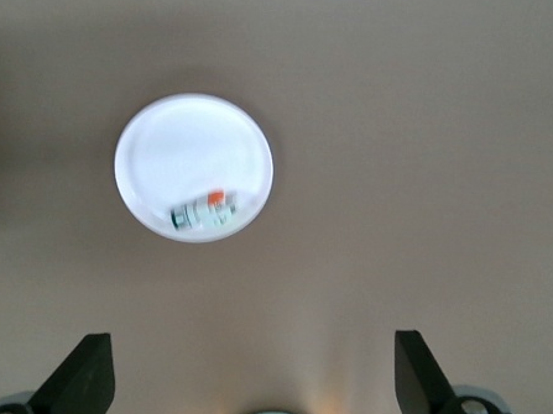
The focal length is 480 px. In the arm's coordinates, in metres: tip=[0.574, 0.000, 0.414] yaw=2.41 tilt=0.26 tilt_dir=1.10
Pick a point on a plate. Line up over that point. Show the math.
Plate: at (193, 157)
Where the gripper would land: (248, 90)
Error right in the image ≈ -0.067 m
Error up in the image ≈ -0.078 m
Image right, in the arm's axes = (cos(yaw), sin(yaw)) = (cos(2.41), sin(2.41)) = (-0.744, 0.668)
Image up, in the arm's axes = (-sin(yaw), cos(yaw)) = (-0.668, -0.744)
Move = error right · image right + error up · image up = -0.067 · (-0.744, 0.668) + (-0.078) · (-0.668, -0.744) = (0.102, 0.013) m
Goal = tip + move = (0.574, 0.000) + (0.102, 0.013) = (0.676, 0.013) m
Length of the move = √(0.102² + 0.013²) = 0.103 m
Lined up already (within 0.02 m)? 0.103 ≥ 0.02, so no
